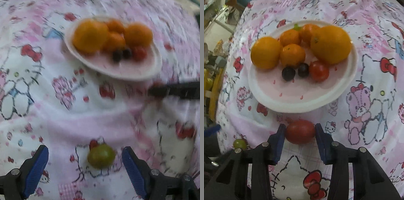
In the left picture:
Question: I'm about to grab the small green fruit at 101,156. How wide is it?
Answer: 0.031m

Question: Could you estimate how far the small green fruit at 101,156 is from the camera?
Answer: 0.130m

